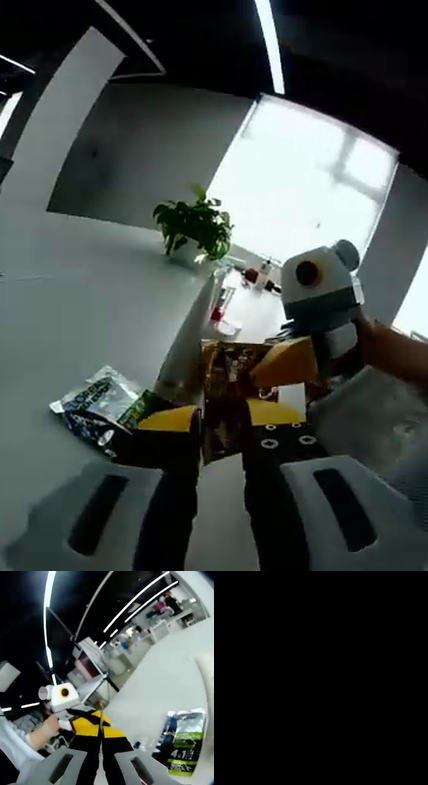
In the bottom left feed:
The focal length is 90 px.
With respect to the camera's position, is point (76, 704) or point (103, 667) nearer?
point (76, 704)

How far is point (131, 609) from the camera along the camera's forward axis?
3298mm

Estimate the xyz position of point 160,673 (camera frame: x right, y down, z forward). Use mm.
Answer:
(271, -26, 428)

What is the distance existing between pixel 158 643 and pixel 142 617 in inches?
133.74

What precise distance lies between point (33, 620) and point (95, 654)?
3203 millimetres

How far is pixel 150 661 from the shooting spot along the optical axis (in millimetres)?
655

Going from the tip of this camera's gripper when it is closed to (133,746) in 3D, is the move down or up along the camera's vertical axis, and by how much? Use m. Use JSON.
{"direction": "down", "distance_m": 0.127}

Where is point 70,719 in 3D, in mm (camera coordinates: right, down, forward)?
(-69, 79, 157)

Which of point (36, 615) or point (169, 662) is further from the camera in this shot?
point (36, 615)

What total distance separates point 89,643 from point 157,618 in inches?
132.10

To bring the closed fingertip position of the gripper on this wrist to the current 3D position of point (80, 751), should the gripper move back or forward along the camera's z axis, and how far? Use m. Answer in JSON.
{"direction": "back", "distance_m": 0.075}

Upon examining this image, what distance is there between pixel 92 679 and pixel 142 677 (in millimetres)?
427

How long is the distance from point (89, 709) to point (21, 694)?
14.730 feet

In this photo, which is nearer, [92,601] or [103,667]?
[92,601]

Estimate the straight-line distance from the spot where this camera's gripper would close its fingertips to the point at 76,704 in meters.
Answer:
0.138

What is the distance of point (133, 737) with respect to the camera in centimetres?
23.5

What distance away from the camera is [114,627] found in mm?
4145

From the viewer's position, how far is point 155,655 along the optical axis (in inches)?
26.96

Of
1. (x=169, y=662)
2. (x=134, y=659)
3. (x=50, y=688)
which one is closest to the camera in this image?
(x=50, y=688)

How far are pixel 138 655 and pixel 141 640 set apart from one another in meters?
0.510

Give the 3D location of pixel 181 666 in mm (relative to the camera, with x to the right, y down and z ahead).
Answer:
(331, -56, 324)

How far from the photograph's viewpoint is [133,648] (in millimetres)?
2715

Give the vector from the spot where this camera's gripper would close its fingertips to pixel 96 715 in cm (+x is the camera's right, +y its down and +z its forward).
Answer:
(-2.3, 1.3, 5.1)

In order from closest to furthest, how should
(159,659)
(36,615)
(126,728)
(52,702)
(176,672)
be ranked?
1. (52,702)
2. (126,728)
3. (176,672)
4. (159,659)
5. (36,615)

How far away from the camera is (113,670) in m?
4.010

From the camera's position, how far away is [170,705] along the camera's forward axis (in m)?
0.234

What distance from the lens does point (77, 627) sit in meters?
3.556
